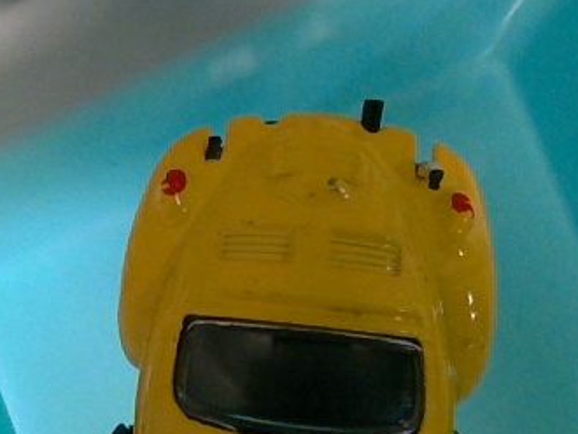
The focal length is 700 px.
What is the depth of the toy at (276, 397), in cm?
7.9
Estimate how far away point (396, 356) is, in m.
0.07
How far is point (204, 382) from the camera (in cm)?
7.5
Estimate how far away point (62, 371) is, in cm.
28.3
